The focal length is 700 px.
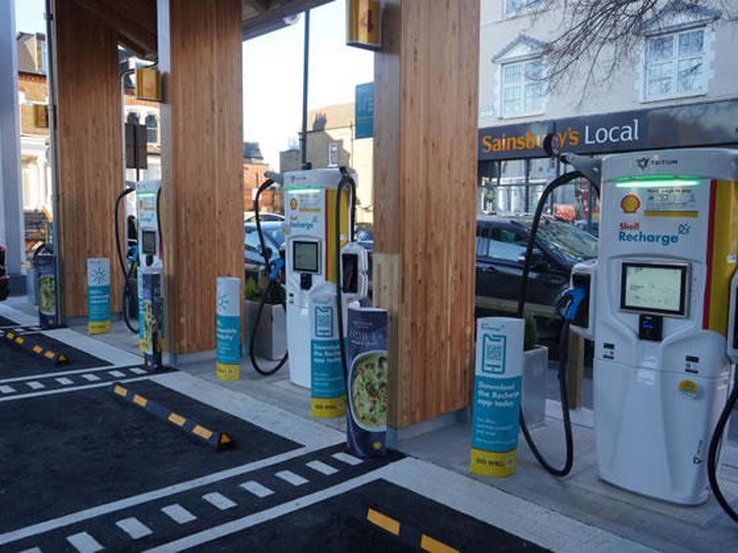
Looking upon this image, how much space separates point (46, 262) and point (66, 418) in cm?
478

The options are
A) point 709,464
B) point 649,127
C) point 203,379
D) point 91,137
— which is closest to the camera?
point 709,464

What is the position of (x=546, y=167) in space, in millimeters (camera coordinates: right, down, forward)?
(4674, -2869, 18496)

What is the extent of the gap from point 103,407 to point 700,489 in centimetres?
462

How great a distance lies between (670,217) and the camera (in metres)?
3.95

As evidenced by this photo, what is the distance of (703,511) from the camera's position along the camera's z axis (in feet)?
13.1

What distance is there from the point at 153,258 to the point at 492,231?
4.33 meters

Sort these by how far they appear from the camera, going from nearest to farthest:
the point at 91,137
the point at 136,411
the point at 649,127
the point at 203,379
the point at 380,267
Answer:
the point at 380,267 → the point at 136,411 → the point at 203,379 → the point at 91,137 → the point at 649,127

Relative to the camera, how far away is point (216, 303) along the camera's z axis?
7221mm

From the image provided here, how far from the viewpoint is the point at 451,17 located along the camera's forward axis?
5.15 meters

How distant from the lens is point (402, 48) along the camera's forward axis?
4.75 metres

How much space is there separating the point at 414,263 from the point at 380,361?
75 cm

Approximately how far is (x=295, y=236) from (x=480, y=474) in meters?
3.00

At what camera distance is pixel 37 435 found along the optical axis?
17.1 feet

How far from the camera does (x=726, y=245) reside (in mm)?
3846

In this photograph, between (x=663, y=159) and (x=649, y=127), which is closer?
(x=663, y=159)

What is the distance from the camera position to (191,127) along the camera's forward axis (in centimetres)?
742

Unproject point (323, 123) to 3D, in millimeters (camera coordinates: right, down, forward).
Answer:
(-2335, -7875, 35672)

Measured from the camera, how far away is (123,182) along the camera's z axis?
34.1ft

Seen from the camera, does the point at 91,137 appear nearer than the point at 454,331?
No

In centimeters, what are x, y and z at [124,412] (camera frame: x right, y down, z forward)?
(-206, 115, 583)

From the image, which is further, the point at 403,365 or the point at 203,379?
the point at 203,379

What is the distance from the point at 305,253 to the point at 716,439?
12.5 ft
